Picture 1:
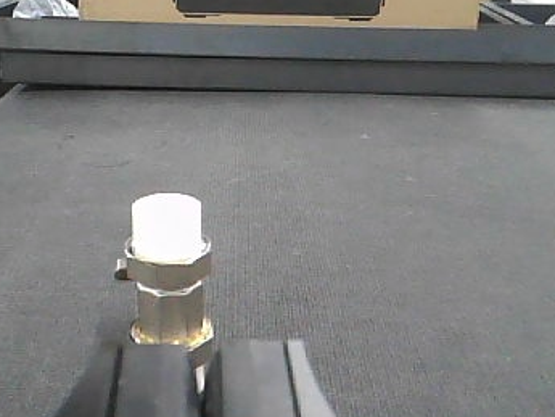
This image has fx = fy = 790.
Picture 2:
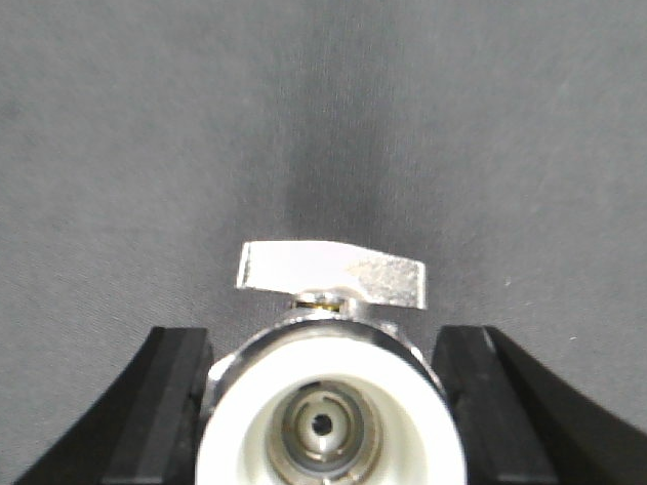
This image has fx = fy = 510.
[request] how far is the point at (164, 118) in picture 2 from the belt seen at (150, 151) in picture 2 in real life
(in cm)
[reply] 2
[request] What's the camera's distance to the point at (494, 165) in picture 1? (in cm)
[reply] 71
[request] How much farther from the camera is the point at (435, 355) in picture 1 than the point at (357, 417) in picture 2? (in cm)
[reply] 31
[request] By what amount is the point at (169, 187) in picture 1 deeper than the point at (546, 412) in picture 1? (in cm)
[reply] 25
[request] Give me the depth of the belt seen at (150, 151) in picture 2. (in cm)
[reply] 32
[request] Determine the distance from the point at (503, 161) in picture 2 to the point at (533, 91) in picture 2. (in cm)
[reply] 5
